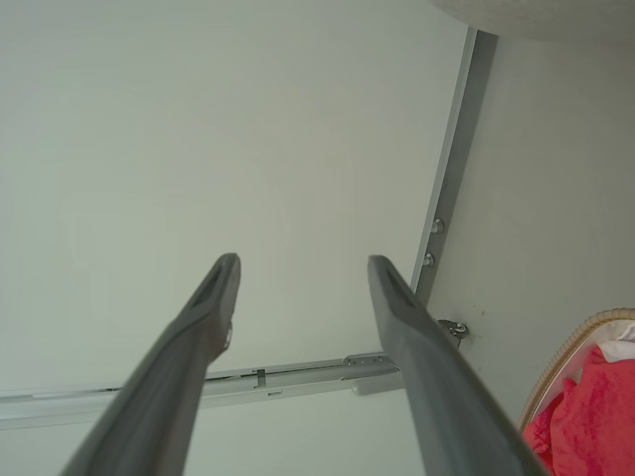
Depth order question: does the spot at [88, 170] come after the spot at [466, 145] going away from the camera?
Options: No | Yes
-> No
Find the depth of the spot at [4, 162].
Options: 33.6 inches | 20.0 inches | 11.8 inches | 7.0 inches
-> 20.0 inches
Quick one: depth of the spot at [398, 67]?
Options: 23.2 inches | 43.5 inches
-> 23.2 inches
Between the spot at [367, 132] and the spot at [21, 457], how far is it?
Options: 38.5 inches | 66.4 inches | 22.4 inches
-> 38.5 inches
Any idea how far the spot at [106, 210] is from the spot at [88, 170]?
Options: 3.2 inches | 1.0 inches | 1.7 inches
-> 3.2 inches
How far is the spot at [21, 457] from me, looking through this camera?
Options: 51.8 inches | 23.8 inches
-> 23.8 inches
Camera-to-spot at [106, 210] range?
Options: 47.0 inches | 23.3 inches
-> 23.3 inches
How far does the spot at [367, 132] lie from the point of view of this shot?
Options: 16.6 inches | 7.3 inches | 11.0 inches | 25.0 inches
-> 25.0 inches
